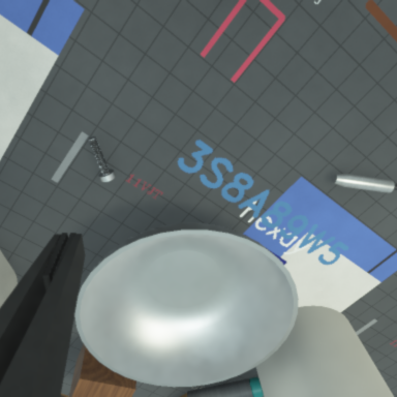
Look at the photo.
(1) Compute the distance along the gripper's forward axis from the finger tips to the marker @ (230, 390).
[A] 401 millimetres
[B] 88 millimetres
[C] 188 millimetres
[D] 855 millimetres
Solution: [B] 88 millimetres
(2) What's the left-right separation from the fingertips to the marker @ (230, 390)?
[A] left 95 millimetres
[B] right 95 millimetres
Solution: [B] right 95 millimetres
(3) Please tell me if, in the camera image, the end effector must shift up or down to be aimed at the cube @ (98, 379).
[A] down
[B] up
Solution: [A] down
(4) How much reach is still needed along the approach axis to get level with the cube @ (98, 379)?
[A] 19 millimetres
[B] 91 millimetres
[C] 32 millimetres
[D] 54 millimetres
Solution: [D] 54 millimetres
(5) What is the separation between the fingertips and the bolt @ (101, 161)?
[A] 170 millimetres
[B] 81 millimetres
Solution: [B] 81 millimetres
